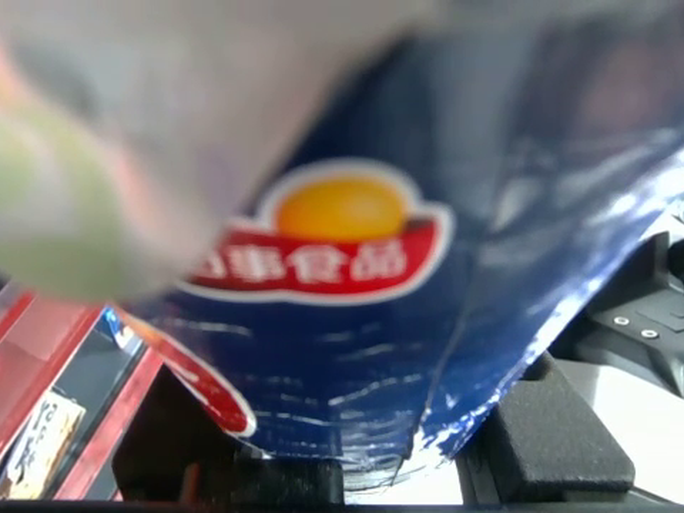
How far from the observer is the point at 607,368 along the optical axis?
0.921ft

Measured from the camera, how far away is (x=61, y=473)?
402 mm

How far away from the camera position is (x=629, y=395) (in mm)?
279

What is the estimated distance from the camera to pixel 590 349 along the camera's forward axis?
10.98 inches

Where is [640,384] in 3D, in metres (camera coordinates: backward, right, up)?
(-0.283, 0.173, -0.075)

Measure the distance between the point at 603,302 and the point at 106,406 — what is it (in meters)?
0.45

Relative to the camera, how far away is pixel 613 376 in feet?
0.92

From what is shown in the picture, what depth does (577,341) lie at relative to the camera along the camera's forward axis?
0.922 feet

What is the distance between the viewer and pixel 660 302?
25.0cm

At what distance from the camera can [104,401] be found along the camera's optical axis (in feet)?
1.52

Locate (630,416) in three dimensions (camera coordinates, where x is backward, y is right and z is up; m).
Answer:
(-0.275, 0.163, -0.091)

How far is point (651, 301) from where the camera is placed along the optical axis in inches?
9.86

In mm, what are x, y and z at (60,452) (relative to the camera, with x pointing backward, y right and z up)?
(-397, -255, -178)
